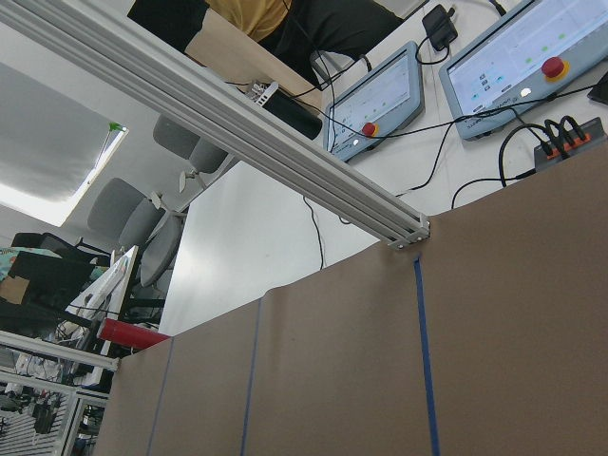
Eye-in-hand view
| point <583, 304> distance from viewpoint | 44.1cm. |
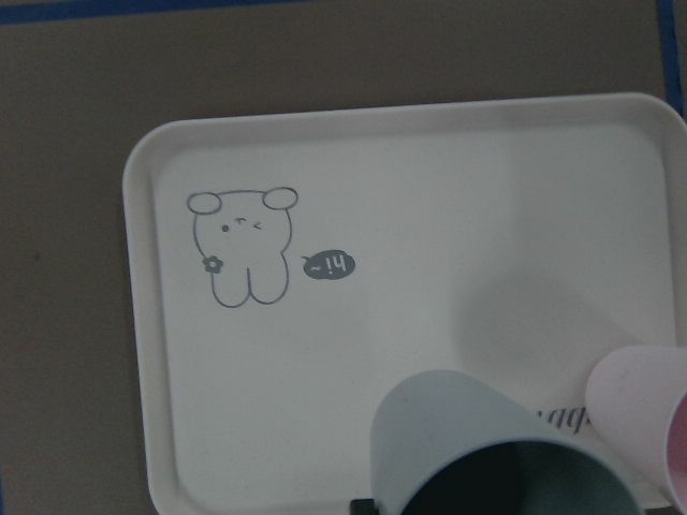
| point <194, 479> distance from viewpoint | 27.3cm. |
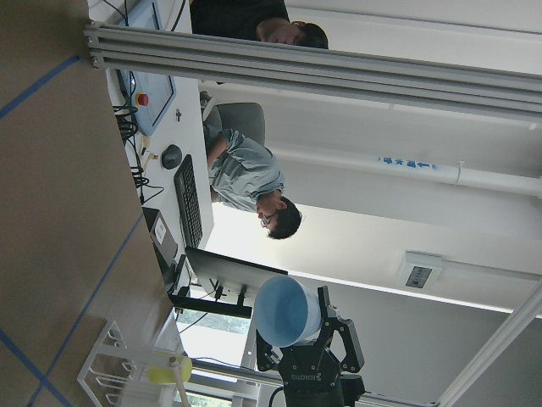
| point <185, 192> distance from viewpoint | 145.2cm. |
